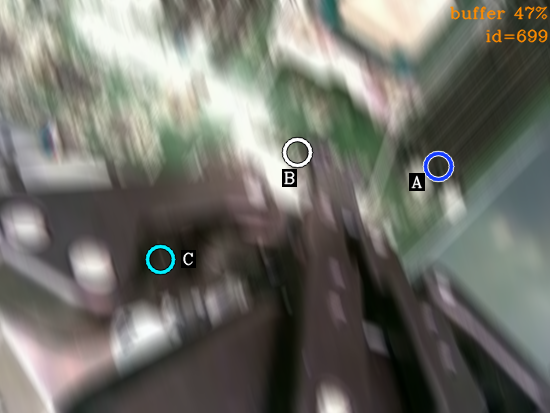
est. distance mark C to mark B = 14.6 centimeters
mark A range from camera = 22.7 centimeters
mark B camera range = 23.4 centimeters
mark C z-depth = 9.7 centimeters
